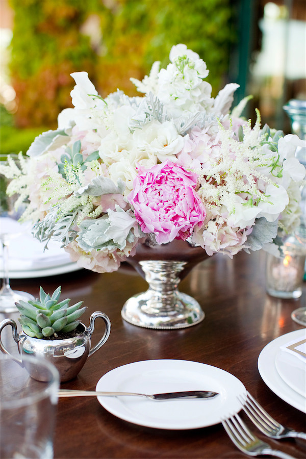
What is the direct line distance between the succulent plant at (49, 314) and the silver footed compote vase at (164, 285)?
10.7 in.
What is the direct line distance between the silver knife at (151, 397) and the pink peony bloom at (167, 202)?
9.8 in.
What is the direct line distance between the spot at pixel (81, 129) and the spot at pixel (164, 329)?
12.4 in.
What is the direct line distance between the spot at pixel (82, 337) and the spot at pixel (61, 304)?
1.9 in.
